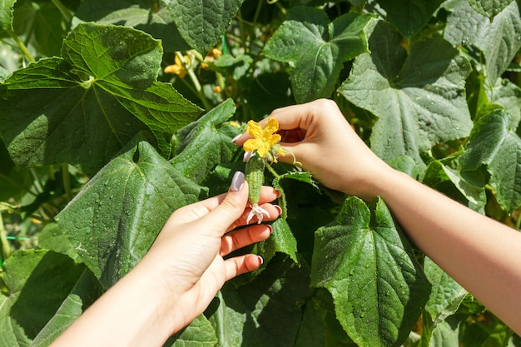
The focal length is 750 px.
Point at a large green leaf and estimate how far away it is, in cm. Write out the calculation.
Position in the image: (124, 210)
Opposite edges: (82, 259), (166, 161)
Apparent size = √((166 - 82)² + (259 - 161)²) = 129 px
Real size ≈ 13.5 cm
Distance = focal length × real size / apparent size = 750 × 13.5 / 129 = 78.5 cm
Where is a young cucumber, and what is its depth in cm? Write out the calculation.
Position in the image: (255, 187)
Opposite edges: (255, 156), (257, 222)
Apparent size = √((257 - 255)² + (222 - 156)²) = 66 px
Real size ≈ 6.7 cm
Distance = focal length × real size / apparent size = 750 × 6.7 / 66 = 76.1 cm
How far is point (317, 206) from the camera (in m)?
0.905
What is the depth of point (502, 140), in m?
0.906
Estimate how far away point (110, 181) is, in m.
0.792
